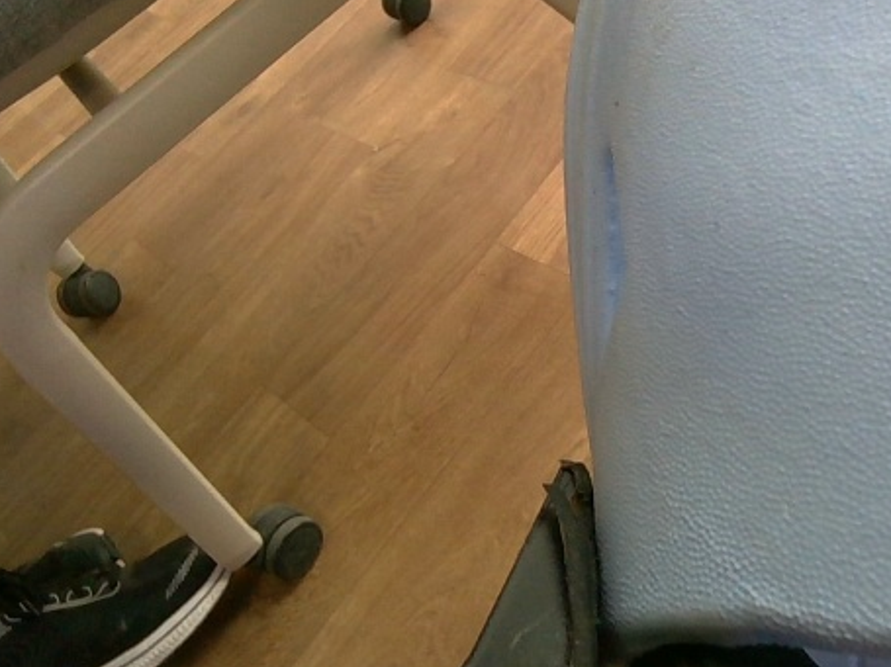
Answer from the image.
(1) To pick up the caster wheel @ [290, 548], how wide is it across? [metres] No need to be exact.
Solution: 0.05 metres
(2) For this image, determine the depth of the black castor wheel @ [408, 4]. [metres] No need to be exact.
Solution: 0.98 metres
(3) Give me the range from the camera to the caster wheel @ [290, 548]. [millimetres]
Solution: 610 millimetres
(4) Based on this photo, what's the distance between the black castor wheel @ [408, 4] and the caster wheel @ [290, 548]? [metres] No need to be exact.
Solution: 0.69 metres
